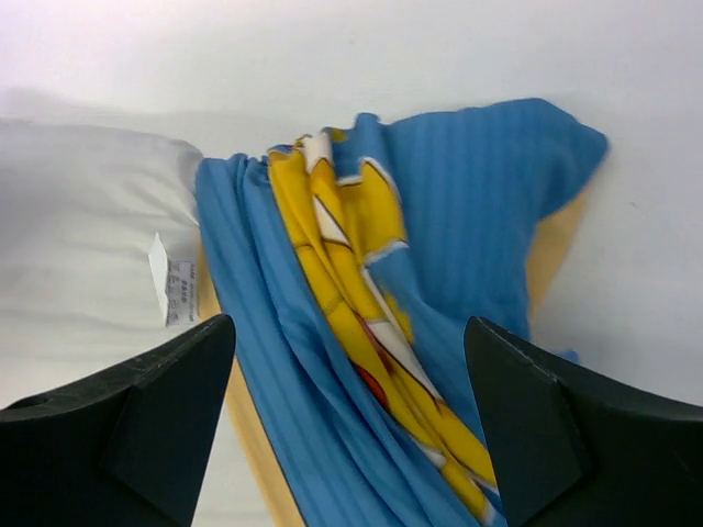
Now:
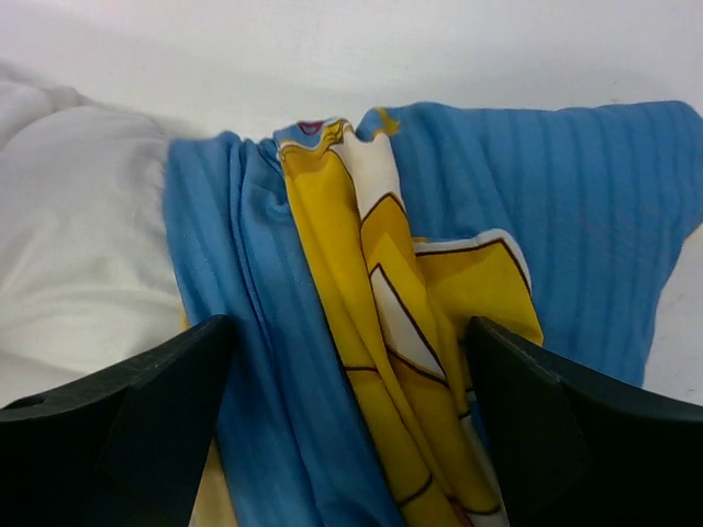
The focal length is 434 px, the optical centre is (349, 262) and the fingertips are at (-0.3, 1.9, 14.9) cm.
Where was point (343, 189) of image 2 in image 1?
[301, 165]
